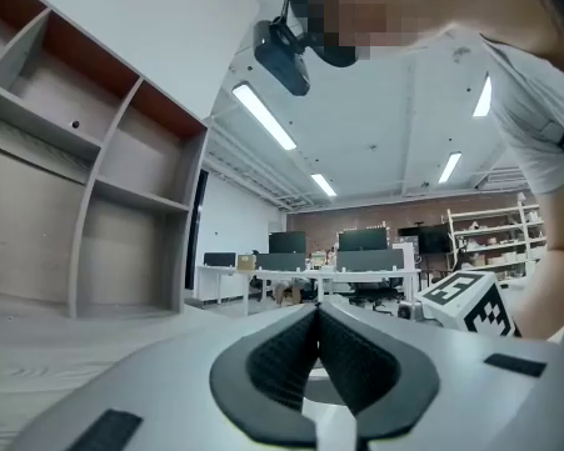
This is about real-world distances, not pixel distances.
Going straight from the point at column 188, row 141 to the point at column 253, row 191 covers 391 centimeters.
Going straight from the point at column 354, row 114 to the point at column 258, row 131 covers 136 centimeters.
Going straight from the point at column 454, row 113 to the point at column 195, row 208 covers 439 centimeters.
Of the two, the point at column 454, row 113 and the point at column 253, row 191, the one nearest the camera is the point at column 454, row 113.
The additional distance from the camera to the point at column 195, row 208, beyond the point at column 258, row 131, is 86 centimeters.
Judging by eye, the point at column 188, row 141 is 58 centimeters from the camera.
Along the camera's viewing axis, the point at column 417, row 116 is 186 centimeters out.
